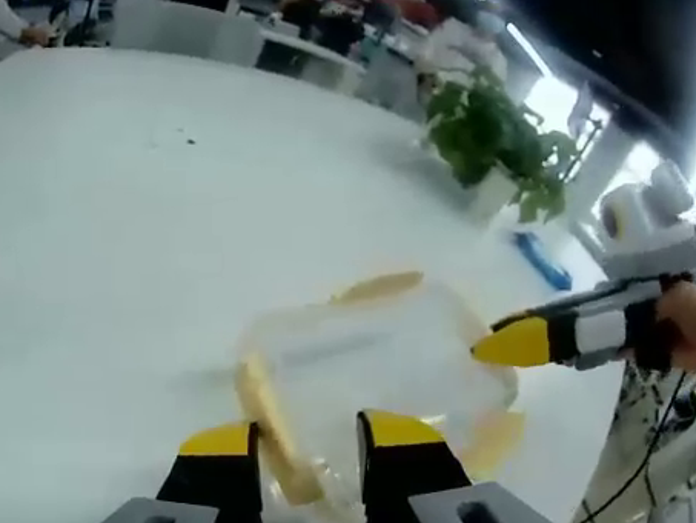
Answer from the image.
### Measure the point at (538, 99) to the smooth white table at (42, 253), straight line. No need to be exact. Spell it out.
Five hundred thirty-two centimetres.

### How far is the point at (493, 268) from me, looking through this camera? No need to be exact. Spell it out.
Fifty-one centimetres.

### camera to the point at (538, 99) longer than camera to the potted plant at (498, 142)?
Yes.

### What distance separates the smooth white table at (42, 253) from the camera? No need to be exact. Spell it out.
Sixteen centimetres.

### How far are the point at (96, 62) and the potted plant at (498, 142) from each other? No need to be exact. Spell it out.
Eighty-nine centimetres.

### How far does the camera sit from the point at (182, 239)? No need to be exact. Spell it out.
Twenty-five centimetres.

### Find the depth of the point at (111, 420). No need to be exact. Spell it out.
Twelve centimetres.

### Checking: how far is the point at (292, 279) from the point at (111, 420)? No need to be exact. Spell it out.
Eighteen centimetres.

